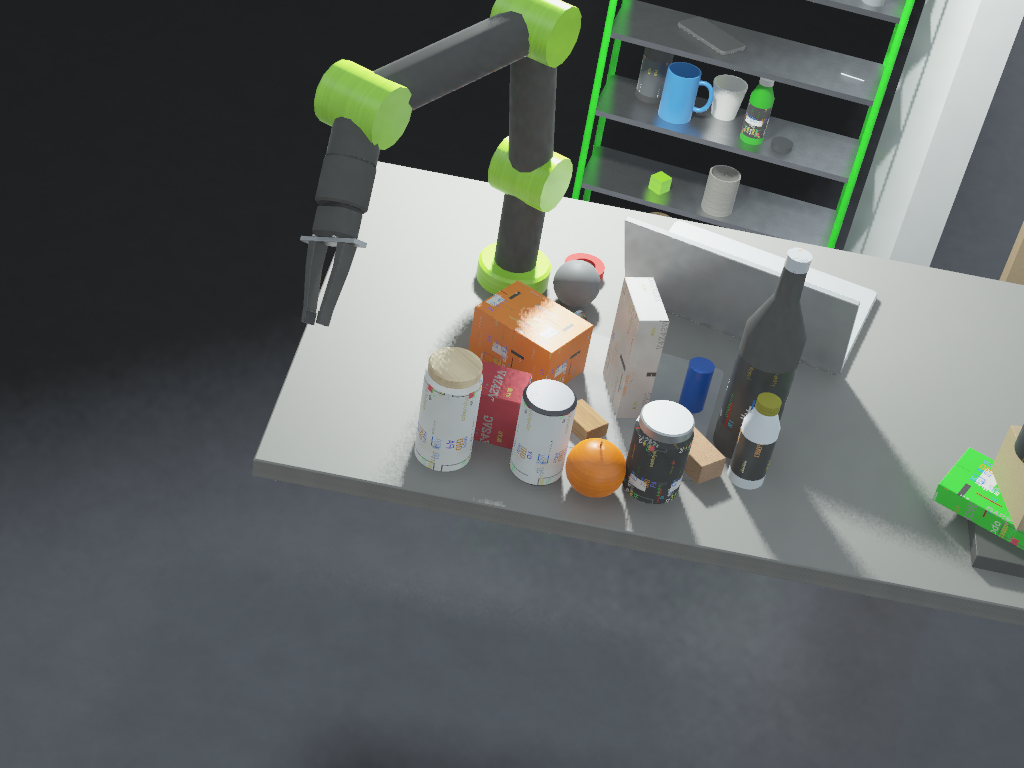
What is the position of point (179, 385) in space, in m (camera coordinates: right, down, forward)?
(-0.651, 0.003, 3.109)

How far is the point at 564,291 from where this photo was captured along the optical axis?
2203mm

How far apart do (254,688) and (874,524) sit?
1098mm

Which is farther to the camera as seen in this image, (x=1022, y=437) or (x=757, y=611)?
(x=757, y=611)

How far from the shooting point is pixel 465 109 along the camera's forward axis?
407.4 cm

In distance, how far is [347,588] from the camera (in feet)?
9.067

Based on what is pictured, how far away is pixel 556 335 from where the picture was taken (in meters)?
2.054

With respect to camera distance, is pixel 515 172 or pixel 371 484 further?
pixel 515 172

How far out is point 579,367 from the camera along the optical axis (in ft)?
6.939

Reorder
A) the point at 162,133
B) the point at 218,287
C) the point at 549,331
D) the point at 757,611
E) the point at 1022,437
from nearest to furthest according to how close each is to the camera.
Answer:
the point at 1022,437 → the point at 549,331 → the point at 757,611 → the point at 218,287 → the point at 162,133

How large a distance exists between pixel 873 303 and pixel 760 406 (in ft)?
1.602

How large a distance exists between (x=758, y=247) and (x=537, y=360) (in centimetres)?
54.0

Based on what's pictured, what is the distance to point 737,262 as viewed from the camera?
80.94 inches

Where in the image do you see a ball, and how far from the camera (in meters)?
(576, 283), 2.195 meters

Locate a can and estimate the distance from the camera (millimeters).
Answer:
[543,432], 1888 millimeters

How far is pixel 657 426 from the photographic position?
1.884 metres

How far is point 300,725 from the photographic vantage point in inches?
99.50

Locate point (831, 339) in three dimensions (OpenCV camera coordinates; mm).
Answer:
(427, -59, 2122)

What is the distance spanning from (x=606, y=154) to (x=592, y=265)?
4.734 feet
